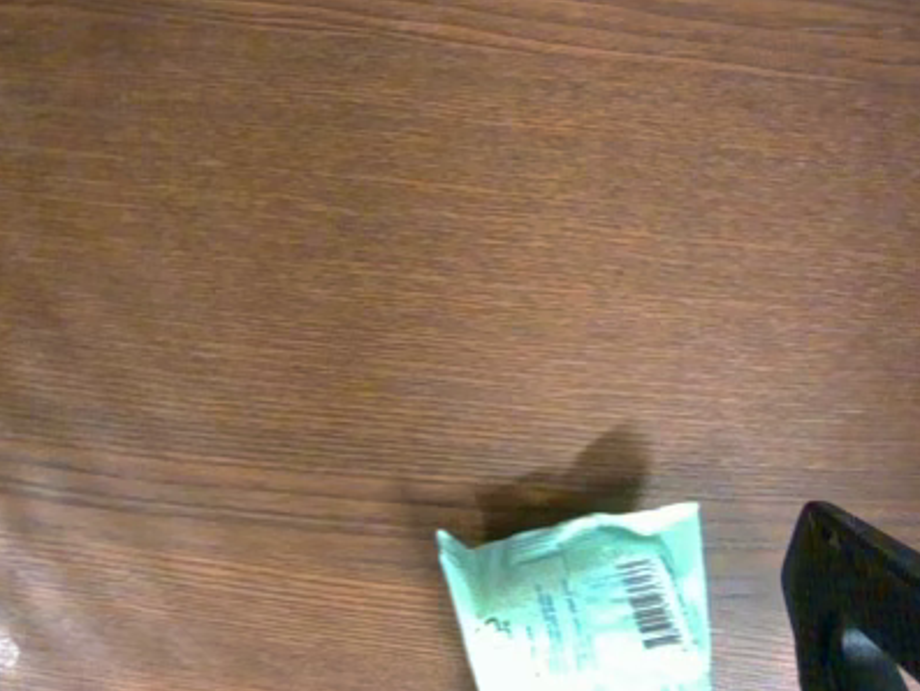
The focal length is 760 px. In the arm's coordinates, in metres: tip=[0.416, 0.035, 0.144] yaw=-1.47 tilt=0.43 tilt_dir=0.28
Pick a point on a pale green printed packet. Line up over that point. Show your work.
Pale green printed packet: at (578, 597)
Where the gripper would land: (400, 389)
Gap right in the picture ~ 0.053 m
Gap up in the picture ~ -0.056 m
Picture right, in the arm's axes = (cos(yaw), sin(yaw)) = (cos(-1.47), sin(-1.47)) = (0.101, -0.995)
Picture up, in the arm's axes = (-sin(yaw), cos(yaw)) = (0.995, 0.101)
Move = gap right * picture right + gap up * picture up = 0.053 * (0.101, -0.995) + (-0.056) * (0.995, 0.101) = (-0.050, -0.058) m
Goal = tip + move = (0.416, 0.035) + (-0.050, -0.058) = (0.366, -0.023) m
Length of the move = sqrt((-0.050)**2 + (-0.058)**2) = 0.077 m
Lined up to begin with (within 0.02 m)? 0.077 >= 0.02, so no
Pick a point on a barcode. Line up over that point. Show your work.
Barcode: at (645, 573)
Where the gripper would land: (400, 389)
Gap right in the picture ~ 0.072 m
Gap up in the picture ~ -0.050 m
Picture right, in the arm's axes = (cos(yaw), sin(yaw)) = (cos(-1.47), sin(-1.47)) = (0.101, -0.995)
Picture up, in the arm's axes = (-sin(yaw), cos(yaw)) = (0.995, 0.101)
Move = gap right * picture right + gap up * picture up = 0.072 * (0.101, -0.995) + (-0.050) * (0.995, 0.101) = (-0.042, -0.077) m
Goal = tip + move = (0.416, 0.035) + (-0.042, -0.077) = (0.374, -0.042) m
Length of the move = sqrt((-0.042)**2 + (-0.077)**2) = 0.088 m
Lined up to begin with (within 0.02 m)? 0.088 >= 0.02, so no
